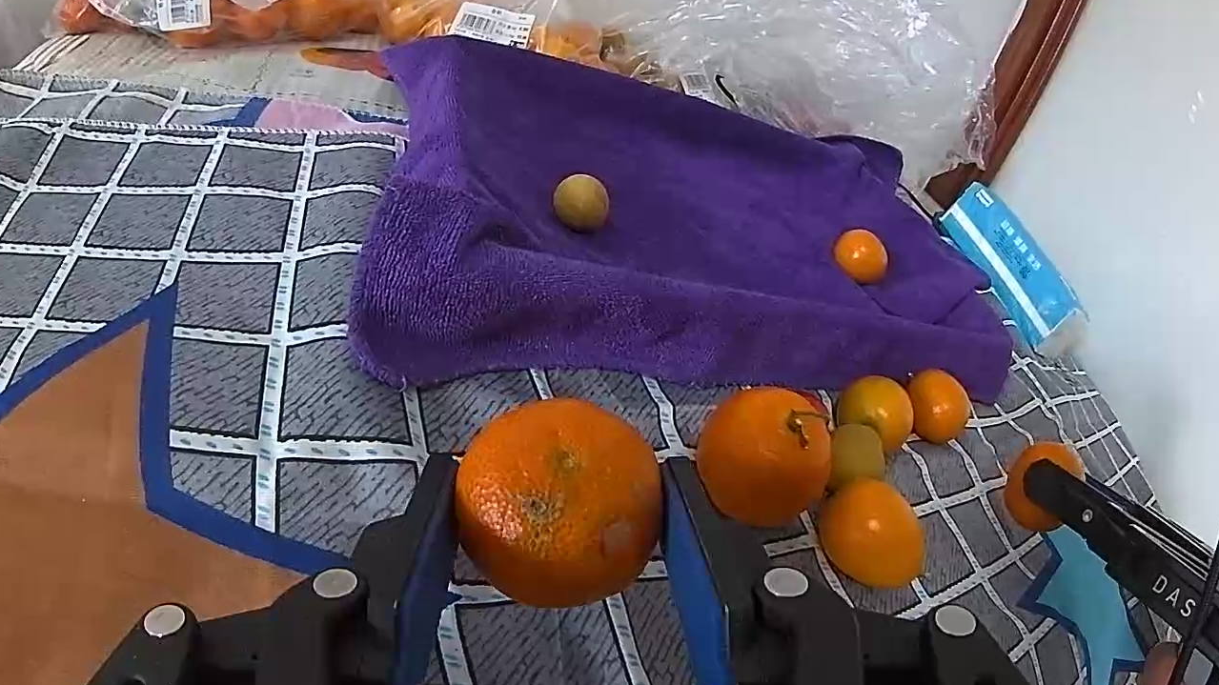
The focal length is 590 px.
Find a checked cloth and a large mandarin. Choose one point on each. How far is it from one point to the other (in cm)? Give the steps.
Checked cloth: at (92, 233), depth ≈ 16.1 cm
Large mandarin: at (559, 500), depth ≈ 9.4 cm
Difference across the image ≈ 17.9 cm
Depth difference = 16.1 − 9.4 = 6.7 cm
Distance = √(difference across the image² + depth difference²) = √(17.9² + 6.7²) = 19.1 cm
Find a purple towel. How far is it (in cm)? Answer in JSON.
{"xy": [664, 252], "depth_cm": 26.2}
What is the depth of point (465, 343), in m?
0.168
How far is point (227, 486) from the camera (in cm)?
12.2
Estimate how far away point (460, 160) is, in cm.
19.6
